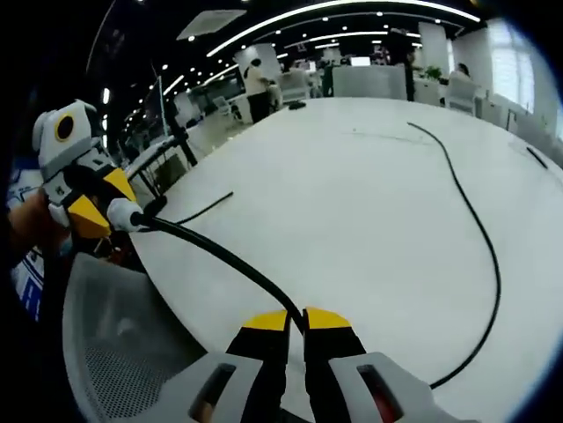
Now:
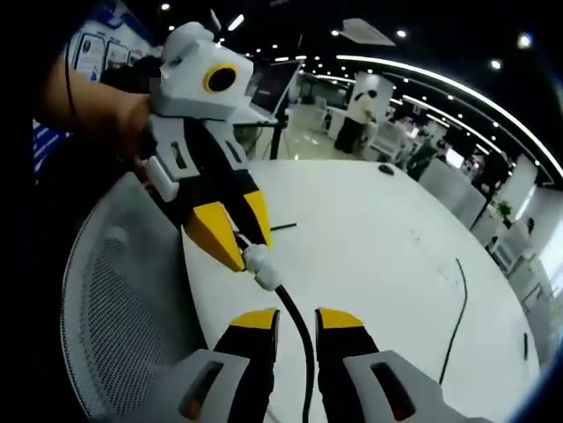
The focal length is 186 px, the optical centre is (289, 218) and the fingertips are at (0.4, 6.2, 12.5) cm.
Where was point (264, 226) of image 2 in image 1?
[126, 188]
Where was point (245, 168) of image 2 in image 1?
[108, 163]
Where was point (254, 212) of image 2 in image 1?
[113, 183]
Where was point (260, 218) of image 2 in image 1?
[119, 185]
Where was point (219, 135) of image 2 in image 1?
[87, 161]
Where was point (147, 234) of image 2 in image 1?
[119, 293]
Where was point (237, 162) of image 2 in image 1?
[99, 165]
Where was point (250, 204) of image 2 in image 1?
[109, 181]
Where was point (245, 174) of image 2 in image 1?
[107, 165]
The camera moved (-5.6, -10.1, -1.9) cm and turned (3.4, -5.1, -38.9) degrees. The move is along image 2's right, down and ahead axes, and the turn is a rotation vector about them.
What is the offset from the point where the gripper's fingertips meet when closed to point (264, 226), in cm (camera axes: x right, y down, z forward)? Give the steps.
In image 1: (126, 188)
Lens distortion: too large to triangulate
Estimated depth ≈ 13.5 cm
Right of the camera = (x - centre x) × depth / focal length = (264 - 289) × 13.5 / 186 = -1.8 cm
Down from the camera = (y - centre y) × depth / focal length = (226 - 218) × 13.5 / 186 = 0.6 cm
Offset = (right, down, depth) - fingertips = (-1.8, 0.6, 13.5) - (0.4, 6.2, 12.5) = (-2.2, -5.6, 1.0) cm
If I closed now, would that point be between the fingertips? no
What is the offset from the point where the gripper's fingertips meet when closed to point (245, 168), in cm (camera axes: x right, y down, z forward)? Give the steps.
In image 1: (108, 163)
Lens distortion: too large to triangulate
Estimated depth ≈ 14.5 cm
Right of the camera ≈ -3.6 cm
Down from the camera ≈ -4.1 cm
Offset = (right, down, depth) - fingertips = (-3.6, -4.1, 14.5) - (0.4, 6.2, 12.5) = (-4.0, -10.3, 2.0) cm
If I closed now, would that point be between the fingertips? no
